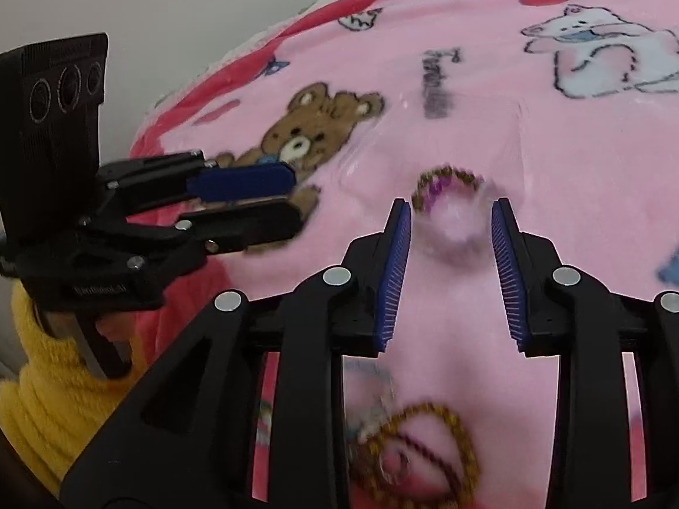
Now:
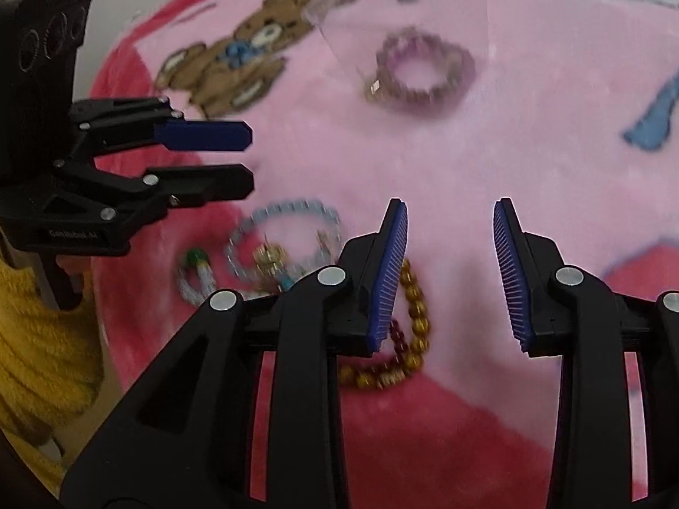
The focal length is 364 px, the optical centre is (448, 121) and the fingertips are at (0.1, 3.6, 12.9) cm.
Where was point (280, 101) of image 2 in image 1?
[317, 243]
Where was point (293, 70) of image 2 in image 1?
[327, 205]
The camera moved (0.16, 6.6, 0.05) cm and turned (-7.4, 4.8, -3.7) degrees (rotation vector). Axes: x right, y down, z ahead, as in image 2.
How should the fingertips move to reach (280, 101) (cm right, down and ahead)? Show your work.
Same point in image 1: (317, 243)
Lens distortion: too large to triangulate
Depth ~ 24.8 cm
Right of the camera ~ -12.4 cm
Down from the camera ~ -1.4 cm
Offset = (right, down, depth) - fingertips = (-12.4, -1.4, 24.8) - (0.1, 3.6, 12.9) = (-12.5, -5.0, 11.9) cm
Between the fingers? no
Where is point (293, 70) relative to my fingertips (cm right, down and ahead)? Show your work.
Same point in image 1: (327, 205)
Lens distortion: too large to triangulate
Depth ~ 27.4 cm
Right of the camera ~ -12.5 cm
Down from the camera ~ -4.1 cm
Offset = (right, down, depth) - fingertips = (-12.5, -4.1, 27.4) - (0.1, 3.6, 12.9) = (-12.6, -7.7, 14.5) cm
Between the fingers? no
